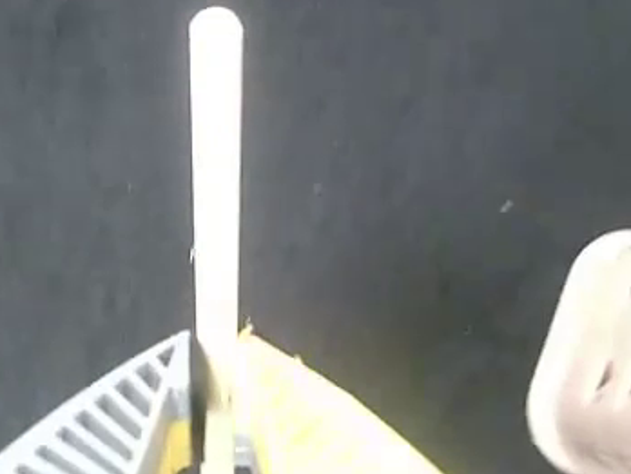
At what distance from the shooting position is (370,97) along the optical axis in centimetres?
25.2

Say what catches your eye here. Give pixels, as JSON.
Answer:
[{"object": "wooden chopstick", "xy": [214, 167]}]

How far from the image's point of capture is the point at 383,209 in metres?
0.247

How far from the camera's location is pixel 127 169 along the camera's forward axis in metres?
0.236

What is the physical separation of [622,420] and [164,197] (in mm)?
133

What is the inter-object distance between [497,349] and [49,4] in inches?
6.56

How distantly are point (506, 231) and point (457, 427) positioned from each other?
2.35 inches

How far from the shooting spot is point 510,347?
24.9cm

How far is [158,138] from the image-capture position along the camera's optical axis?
239mm

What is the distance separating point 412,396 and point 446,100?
3.52 inches

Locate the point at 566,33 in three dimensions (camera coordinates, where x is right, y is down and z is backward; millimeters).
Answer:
(78, -63, -265)

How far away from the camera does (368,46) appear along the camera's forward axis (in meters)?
0.254

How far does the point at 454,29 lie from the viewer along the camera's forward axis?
25.9cm

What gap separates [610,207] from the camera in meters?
0.260

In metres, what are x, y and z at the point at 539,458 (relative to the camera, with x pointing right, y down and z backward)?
(0.064, 0.064, -0.245)
